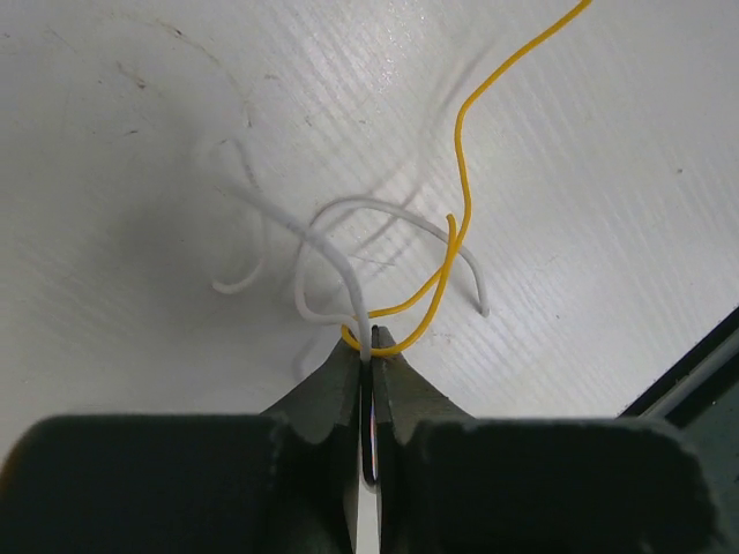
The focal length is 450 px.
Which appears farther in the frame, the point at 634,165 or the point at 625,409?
the point at 625,409

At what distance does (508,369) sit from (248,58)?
0.14 meters

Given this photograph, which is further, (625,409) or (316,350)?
(625,409)

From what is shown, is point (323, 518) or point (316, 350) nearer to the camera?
point (323, 518)

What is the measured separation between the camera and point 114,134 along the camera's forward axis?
0.12 m

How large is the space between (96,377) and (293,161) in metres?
0.09

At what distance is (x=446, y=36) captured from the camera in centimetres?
13.3

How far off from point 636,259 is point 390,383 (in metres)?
0.14

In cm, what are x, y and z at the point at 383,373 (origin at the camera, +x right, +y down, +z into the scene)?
(0.3, 2.0, 10.1)

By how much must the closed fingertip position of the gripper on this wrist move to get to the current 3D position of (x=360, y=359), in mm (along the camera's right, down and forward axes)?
(-1, 3, -30)

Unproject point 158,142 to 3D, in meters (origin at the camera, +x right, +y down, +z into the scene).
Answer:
(-0.058, -0.038, 0.122)

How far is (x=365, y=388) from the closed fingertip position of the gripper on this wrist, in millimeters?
36

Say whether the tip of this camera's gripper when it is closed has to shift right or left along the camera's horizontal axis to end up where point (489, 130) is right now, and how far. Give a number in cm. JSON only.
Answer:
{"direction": "right", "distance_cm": 3.9}

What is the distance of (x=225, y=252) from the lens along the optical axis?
0.14 metres

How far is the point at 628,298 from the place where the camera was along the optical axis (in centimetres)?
18.9

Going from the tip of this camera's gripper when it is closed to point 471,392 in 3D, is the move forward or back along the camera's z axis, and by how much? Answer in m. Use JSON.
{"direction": "forward", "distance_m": 0.034}

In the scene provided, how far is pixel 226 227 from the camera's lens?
13.5 cm

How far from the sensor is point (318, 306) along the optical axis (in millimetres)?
152

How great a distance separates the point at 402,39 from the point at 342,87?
0.02 meters

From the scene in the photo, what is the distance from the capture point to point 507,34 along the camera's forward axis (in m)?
0.14

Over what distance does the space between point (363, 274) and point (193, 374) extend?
6.5cm

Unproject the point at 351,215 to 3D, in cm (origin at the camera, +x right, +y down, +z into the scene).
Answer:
(-0.7, -2.2, 14.4)

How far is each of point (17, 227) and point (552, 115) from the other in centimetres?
16.4

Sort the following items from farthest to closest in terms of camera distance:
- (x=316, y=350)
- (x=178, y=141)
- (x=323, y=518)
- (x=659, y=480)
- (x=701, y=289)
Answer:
(x=701, y=289) → (x=316, y=350) → (x=178, y=141) → (x=323, y=518) → (x=659, y=480)

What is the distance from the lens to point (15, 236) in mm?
120

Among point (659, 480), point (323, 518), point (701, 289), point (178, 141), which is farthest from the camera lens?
point (701, 289)

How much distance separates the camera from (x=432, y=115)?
0.14m
